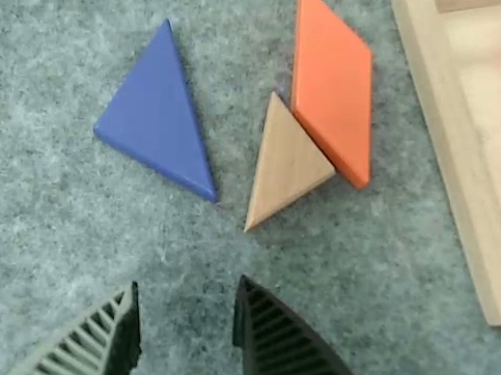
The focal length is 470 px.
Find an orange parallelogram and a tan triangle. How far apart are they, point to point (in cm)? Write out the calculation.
Orange parallelogram: at (333, 83), depth ≈ 16.1 cm
Tan triangle: at (285, 166), depth ≈ 15.3 cm
Offset in the image plane ≈ 3.4 cm
Depth offset = 16.1 - 15.3 = 0.8 cm
Distance = sqrt(offset in the image plane^2 + depth offset^2) = sqrt(3.4^2 + 0.8^2) = 3.5 cm
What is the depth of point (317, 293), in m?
0.15
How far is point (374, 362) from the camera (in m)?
0.15
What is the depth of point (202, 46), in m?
0.17
